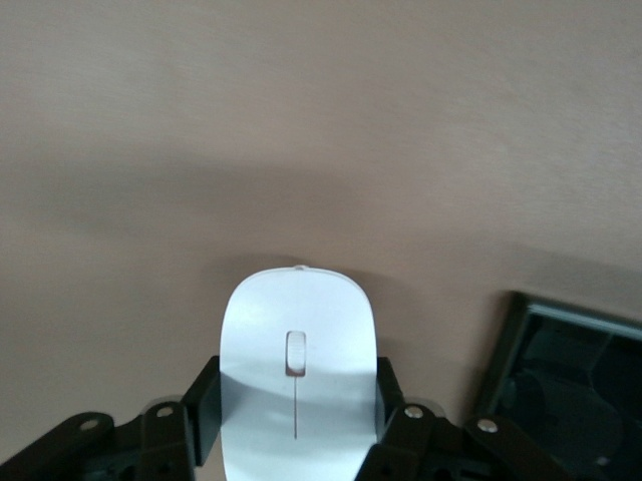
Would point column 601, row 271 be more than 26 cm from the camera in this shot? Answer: nope
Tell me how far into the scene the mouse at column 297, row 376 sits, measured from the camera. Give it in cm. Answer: 13.3
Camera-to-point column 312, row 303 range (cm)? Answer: 13.5
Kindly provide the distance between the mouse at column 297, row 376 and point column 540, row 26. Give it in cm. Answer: 15.4
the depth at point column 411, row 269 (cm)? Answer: 16.3
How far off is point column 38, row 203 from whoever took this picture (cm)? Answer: 17.8
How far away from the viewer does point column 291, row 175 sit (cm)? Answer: 16.2
